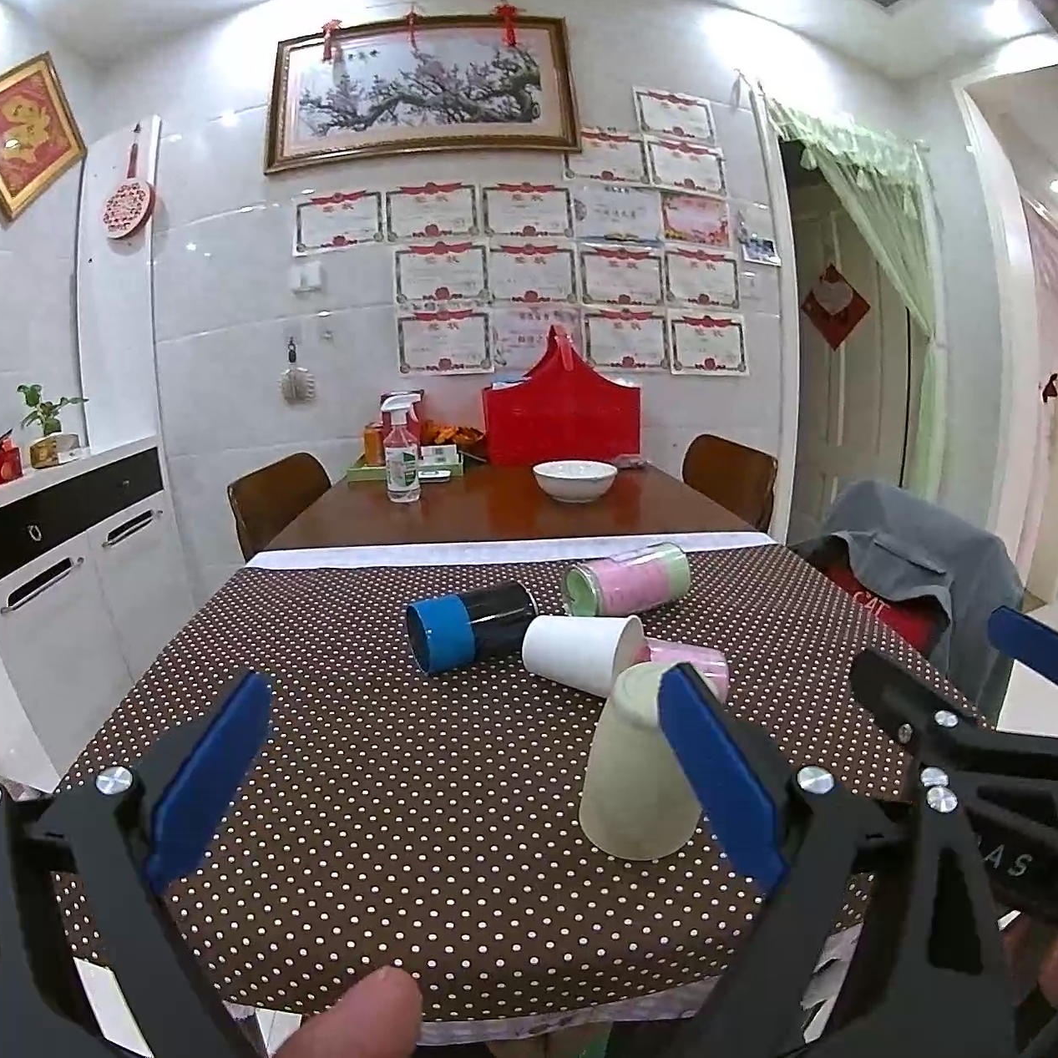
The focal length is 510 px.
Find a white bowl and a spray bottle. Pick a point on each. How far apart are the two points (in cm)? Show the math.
White bowl: at (570, 479), depth ~ 94.2 cm
Spray bottle: at (398, 445), depth ~ 102.8 cm
Difference in the image plane ~ 34.0 cm
Depth difference = 102.8 - 94.2 = 8.6 cm
Total distance = sqrt(difference in the image plane**2 + depth difference**2) = sqrt(34.0**2 + 8.6**2) = 35.1 cm
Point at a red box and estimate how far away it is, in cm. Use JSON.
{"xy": [565, 411], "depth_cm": 129.0}
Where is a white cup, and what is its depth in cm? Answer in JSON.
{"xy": [579, 652], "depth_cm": 39.1}
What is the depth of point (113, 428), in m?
1.486
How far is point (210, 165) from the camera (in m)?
1.222
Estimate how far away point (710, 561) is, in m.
0.661
